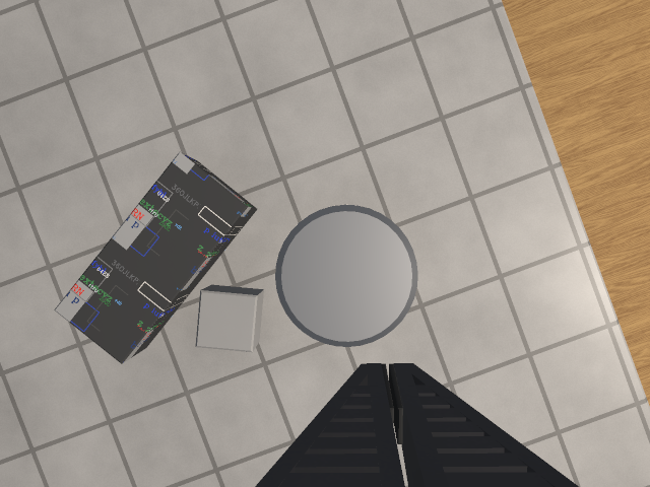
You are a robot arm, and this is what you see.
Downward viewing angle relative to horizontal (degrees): 88
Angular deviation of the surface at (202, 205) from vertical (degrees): 90
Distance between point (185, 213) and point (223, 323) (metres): 0.068
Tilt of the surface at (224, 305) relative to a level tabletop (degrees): 0
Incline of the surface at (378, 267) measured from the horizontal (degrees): 0
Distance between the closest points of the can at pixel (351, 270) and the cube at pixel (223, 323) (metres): 0.011
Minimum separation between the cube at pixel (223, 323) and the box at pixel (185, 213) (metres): 0.007
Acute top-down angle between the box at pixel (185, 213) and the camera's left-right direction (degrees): 51
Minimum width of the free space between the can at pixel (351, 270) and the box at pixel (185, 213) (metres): 0.027
